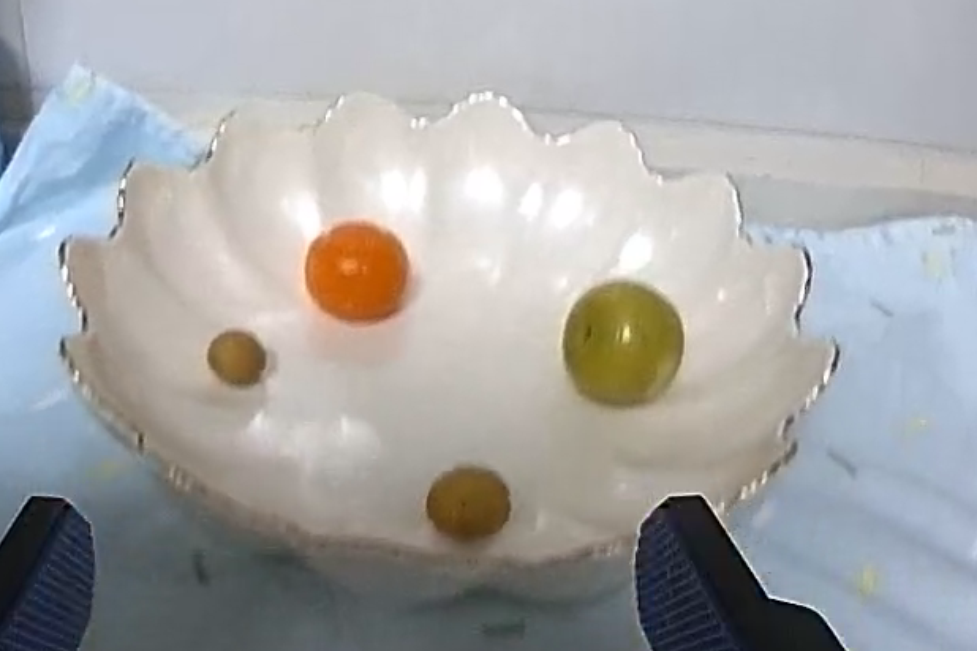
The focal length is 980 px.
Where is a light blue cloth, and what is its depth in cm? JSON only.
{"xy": [906, 501], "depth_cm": 33.5}
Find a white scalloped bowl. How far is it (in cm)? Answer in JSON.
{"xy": [732, 264], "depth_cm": 38.5}
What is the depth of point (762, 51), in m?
0.46
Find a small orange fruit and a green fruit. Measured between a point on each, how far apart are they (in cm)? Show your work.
Small orange fruit: at (356, 272), depth: about 41.0 cm
Green fruit: at (622, 343), depth: about 35.7 cm
Difference in the image plane: about 10.4 cm
Depth difference = 41.0 - 35.7 = 5.3 cm
Straight-line distance = sqrt(difference in the image plane^2 + depth difference^2) = sqrt(10.4^2 + 5.3^2) = 11.7 cm
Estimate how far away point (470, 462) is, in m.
0.35
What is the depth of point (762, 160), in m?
0.48
